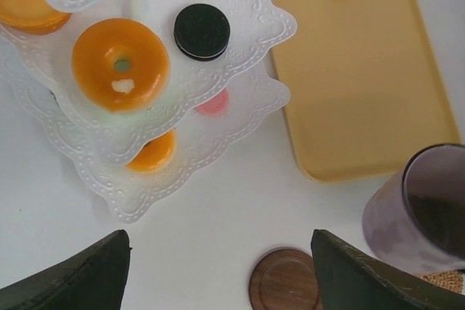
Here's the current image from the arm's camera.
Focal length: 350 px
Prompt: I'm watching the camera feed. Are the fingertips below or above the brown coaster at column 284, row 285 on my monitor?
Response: above

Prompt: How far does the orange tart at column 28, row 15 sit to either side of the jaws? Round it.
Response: left: 5 inches

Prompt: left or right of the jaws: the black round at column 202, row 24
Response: left

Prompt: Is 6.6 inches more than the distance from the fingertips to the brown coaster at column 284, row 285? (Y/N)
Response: N

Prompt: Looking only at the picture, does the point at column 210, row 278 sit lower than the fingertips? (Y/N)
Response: Y

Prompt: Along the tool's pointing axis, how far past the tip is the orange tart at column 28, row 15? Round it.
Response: 7 inches

